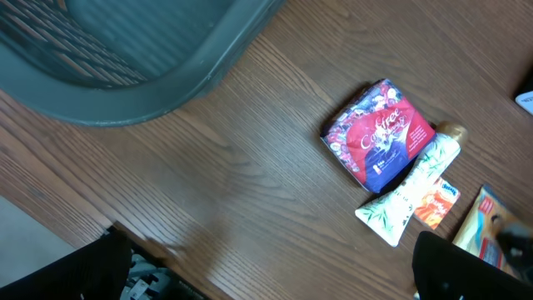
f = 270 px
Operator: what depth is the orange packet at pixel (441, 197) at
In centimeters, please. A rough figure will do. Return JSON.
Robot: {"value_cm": 43}
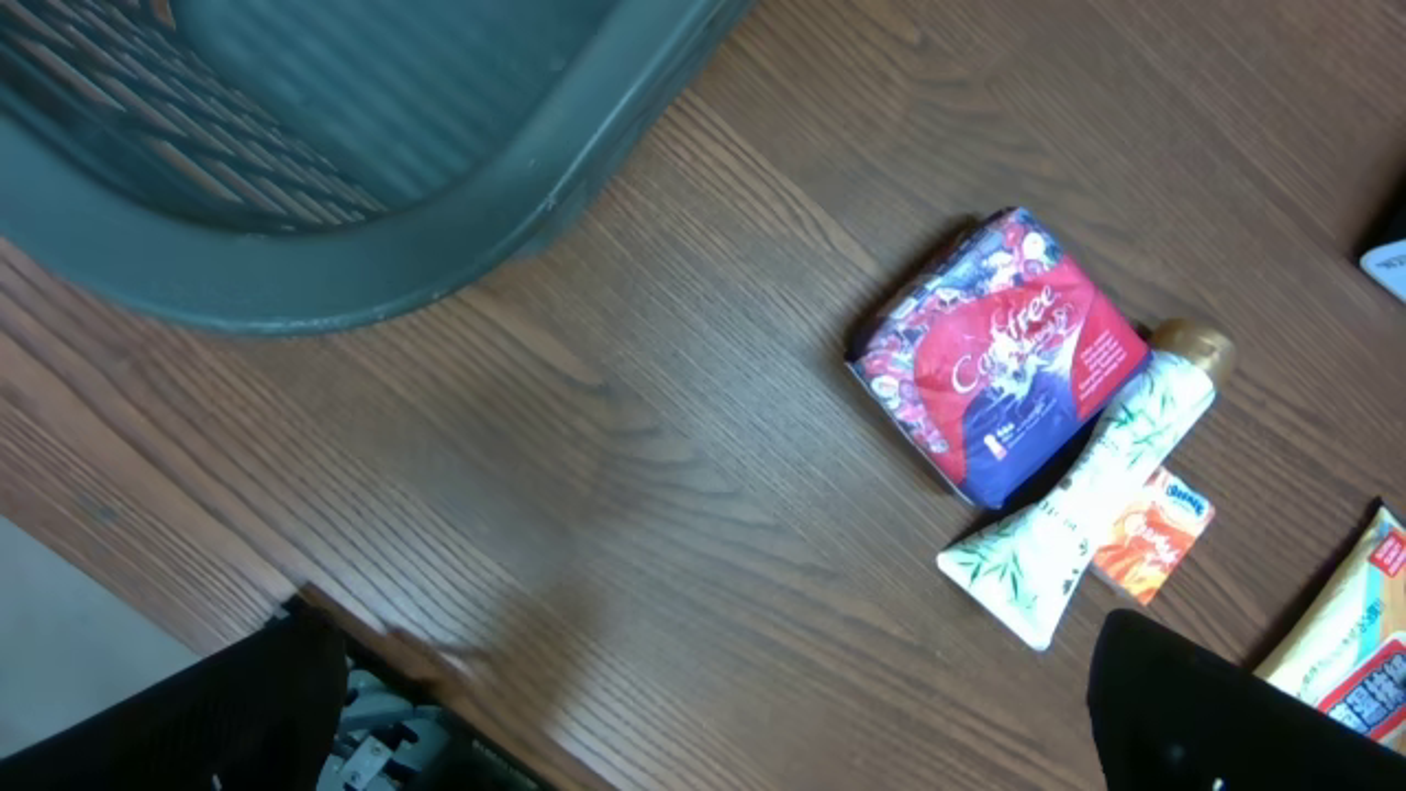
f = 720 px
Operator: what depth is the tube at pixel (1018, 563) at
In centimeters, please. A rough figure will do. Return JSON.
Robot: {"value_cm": 40}
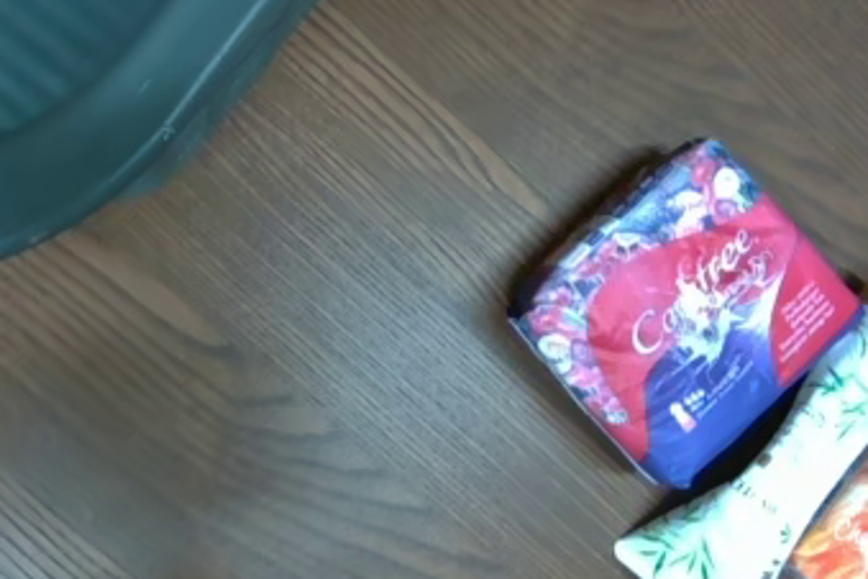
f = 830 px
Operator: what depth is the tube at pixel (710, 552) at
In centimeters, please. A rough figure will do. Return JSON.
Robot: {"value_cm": 40}
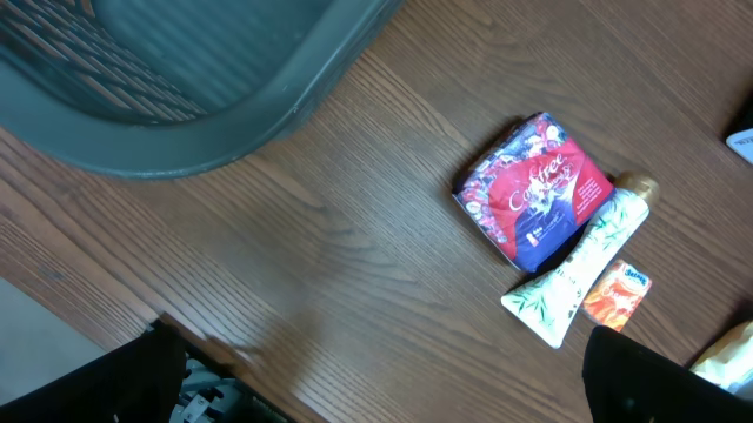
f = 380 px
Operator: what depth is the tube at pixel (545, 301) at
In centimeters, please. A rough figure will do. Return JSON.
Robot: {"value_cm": 40}
